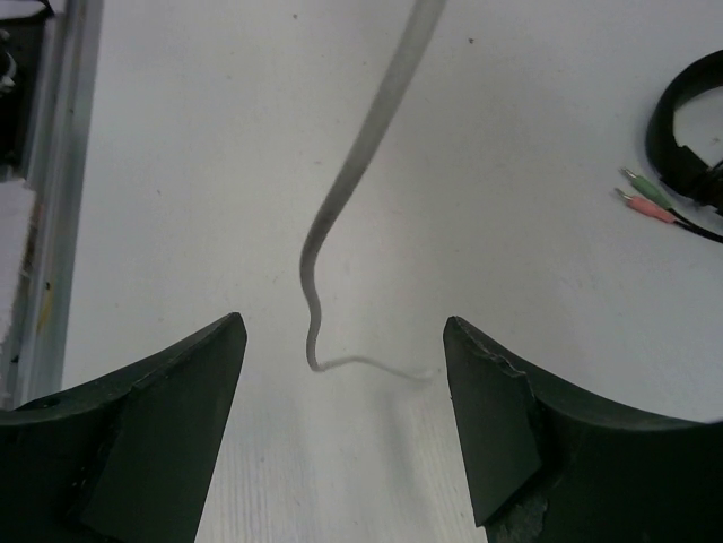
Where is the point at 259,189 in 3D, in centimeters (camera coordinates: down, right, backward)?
(-7.4, -8.5, -36.7)

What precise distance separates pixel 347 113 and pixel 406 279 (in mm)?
173

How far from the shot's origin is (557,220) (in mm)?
338

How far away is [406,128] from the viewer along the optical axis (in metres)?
0.39

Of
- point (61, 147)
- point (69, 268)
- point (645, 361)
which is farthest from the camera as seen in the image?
point (61, 147)

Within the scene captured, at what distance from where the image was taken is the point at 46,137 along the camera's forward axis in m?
0.42

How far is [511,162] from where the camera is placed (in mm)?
364

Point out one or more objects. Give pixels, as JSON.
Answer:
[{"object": "white cable", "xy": [379, 113]}]

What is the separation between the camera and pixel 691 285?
309mm

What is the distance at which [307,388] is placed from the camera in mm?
294

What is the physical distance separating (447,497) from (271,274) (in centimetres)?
19.2

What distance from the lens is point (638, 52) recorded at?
410 millimetres

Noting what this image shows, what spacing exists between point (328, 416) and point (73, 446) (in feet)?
0.76

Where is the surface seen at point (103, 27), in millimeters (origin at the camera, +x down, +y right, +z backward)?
(-271, -280, -474)

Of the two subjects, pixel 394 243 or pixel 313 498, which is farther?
pixel 394 243

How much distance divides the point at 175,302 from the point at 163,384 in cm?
25.5

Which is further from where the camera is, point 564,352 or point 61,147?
point 61,147

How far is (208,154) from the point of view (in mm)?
387
